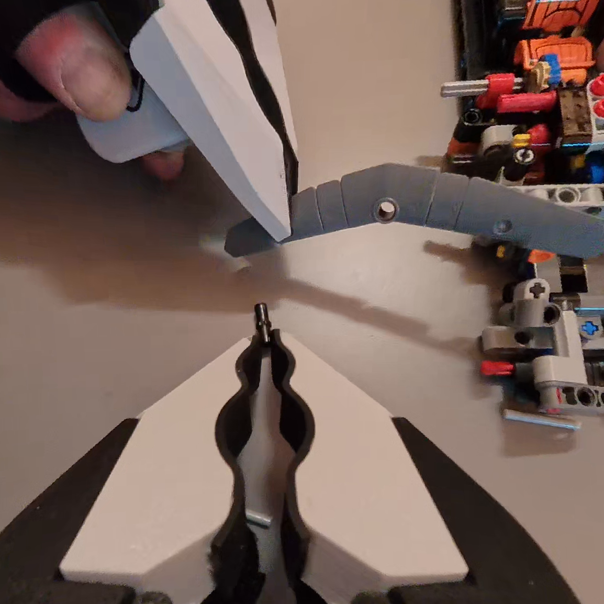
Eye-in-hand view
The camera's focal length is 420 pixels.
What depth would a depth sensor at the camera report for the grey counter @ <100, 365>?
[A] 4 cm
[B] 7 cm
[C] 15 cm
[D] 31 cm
[C] 15 cm
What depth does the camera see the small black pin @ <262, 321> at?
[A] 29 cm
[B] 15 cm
[B] 15 cm
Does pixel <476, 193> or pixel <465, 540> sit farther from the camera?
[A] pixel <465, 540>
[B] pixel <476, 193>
[B] pixel <476, 193>
